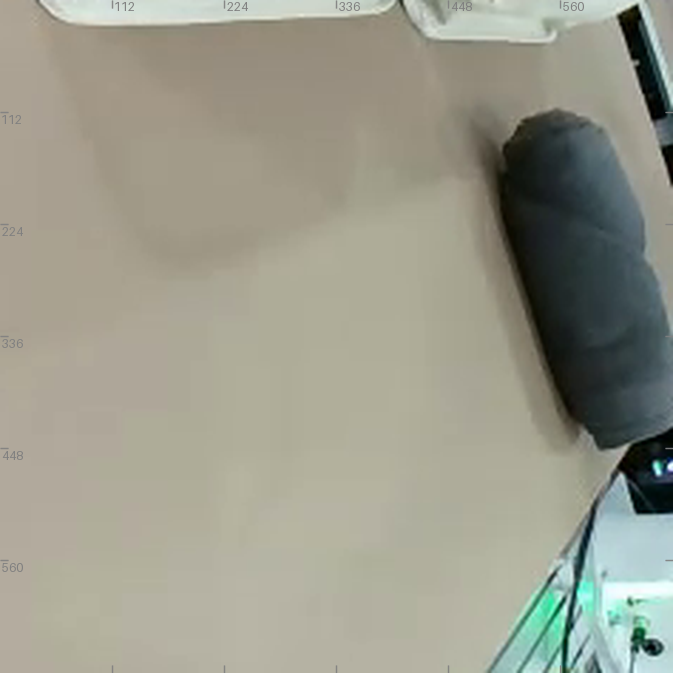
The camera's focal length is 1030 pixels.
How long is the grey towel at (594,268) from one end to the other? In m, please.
Around 0.215 m, longest side.
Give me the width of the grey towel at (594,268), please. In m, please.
About 0.080 m.
